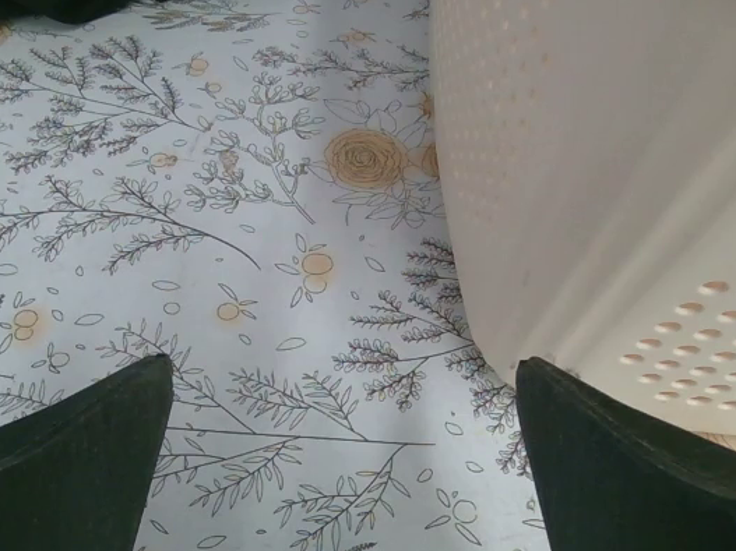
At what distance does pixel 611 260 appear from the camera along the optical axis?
133 mm

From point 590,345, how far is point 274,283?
13.2 centimetres

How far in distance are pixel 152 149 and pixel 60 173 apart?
4.2 cm

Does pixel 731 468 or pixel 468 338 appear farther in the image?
pixel 468 338

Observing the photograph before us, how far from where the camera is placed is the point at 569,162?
0.428ft

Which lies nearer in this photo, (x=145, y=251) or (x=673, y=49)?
(x=673, y=49)

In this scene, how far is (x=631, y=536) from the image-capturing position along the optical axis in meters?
0.090

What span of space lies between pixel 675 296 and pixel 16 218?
25.3cm

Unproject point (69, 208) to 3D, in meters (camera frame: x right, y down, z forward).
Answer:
(-0.131, -0.029, 0.260)

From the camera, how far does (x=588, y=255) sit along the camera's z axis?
13.6cm

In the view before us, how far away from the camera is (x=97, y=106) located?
29.2cm

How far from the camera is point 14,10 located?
30.9 centimetres

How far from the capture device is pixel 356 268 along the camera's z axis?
0.839 ft

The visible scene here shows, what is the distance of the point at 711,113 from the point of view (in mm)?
96

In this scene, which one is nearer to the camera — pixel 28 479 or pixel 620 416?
pixel 28 479

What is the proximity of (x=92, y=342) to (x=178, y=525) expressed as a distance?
0.079 m

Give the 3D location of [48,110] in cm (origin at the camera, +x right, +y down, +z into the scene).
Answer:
(-15.6, -8.0, 28.9)

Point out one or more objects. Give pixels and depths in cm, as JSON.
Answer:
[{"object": "cream basket", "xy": [668, 162], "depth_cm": 10.7}]
